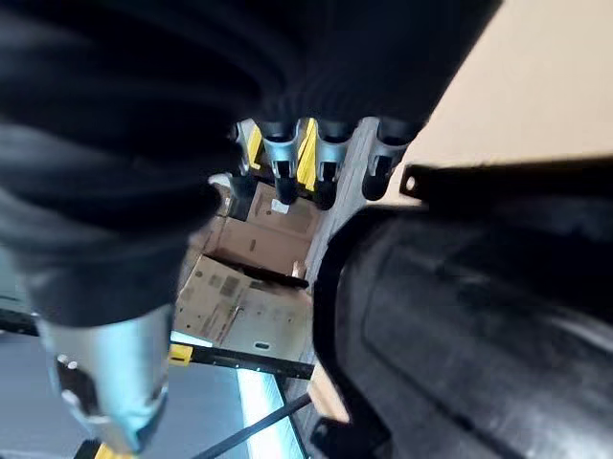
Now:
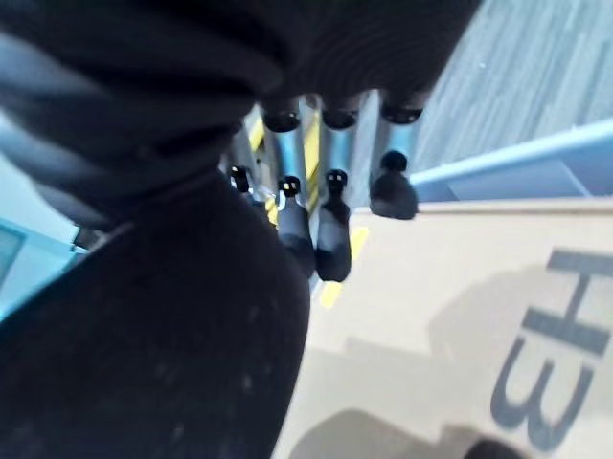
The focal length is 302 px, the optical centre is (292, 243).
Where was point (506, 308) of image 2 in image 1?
out of view
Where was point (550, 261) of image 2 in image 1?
out of view
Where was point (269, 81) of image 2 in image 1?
on the gripper
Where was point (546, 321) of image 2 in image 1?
out of view
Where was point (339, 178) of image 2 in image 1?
moved
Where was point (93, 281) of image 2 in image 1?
on the gripper
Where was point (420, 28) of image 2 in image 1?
on the gripper
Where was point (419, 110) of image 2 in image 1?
on the gripper
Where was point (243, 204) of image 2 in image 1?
on the gripper
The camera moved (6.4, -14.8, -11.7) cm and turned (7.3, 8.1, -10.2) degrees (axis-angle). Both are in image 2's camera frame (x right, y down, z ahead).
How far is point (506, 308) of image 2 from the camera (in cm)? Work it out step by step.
Same point in image 1: out of view, so can't triangulate
Estimated depth ≈ 18.0 cm
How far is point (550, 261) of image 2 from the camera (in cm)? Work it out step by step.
Same point in image 1: out of view, so can't triangulate
Estimated depth ≈ 17.2 cm
